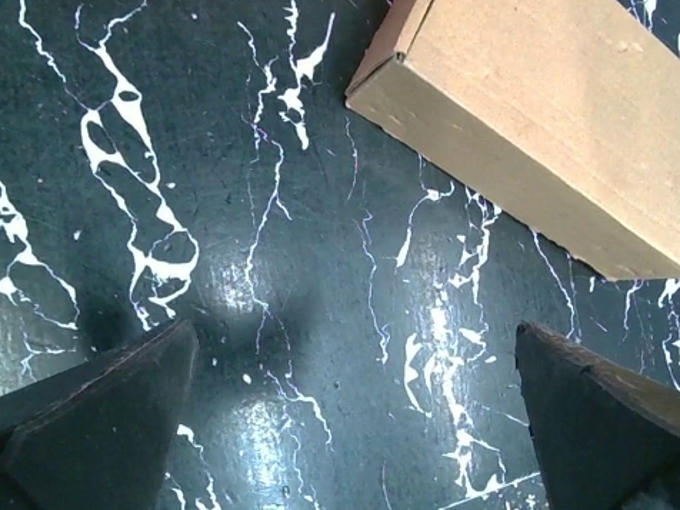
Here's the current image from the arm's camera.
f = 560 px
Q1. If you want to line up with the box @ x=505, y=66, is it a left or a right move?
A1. Right.

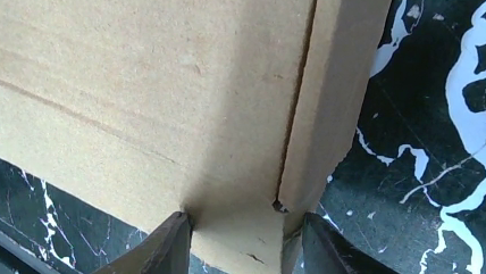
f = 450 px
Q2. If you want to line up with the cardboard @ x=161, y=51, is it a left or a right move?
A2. Left.

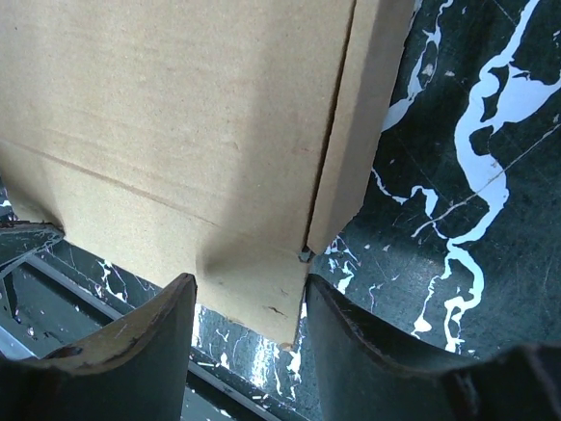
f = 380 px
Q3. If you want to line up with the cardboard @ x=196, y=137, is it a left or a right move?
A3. Left.

